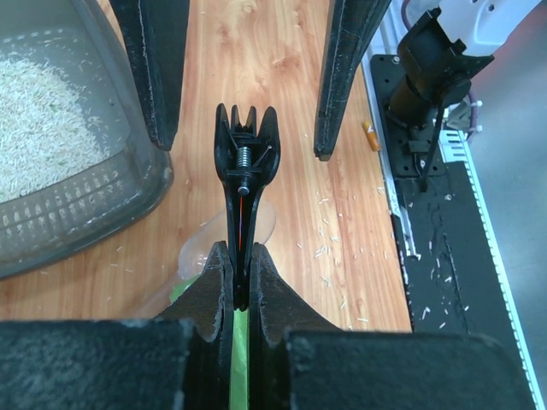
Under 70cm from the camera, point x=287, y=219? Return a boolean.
True
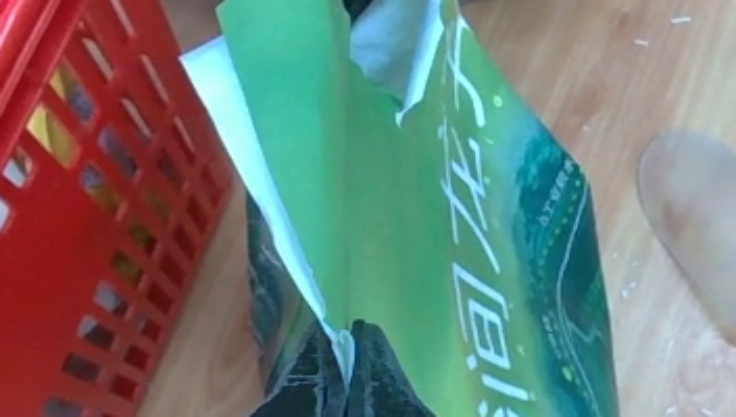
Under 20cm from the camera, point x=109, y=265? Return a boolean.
False
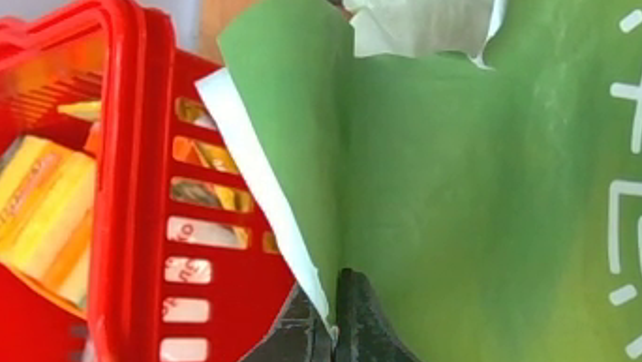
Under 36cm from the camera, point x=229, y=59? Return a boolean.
True
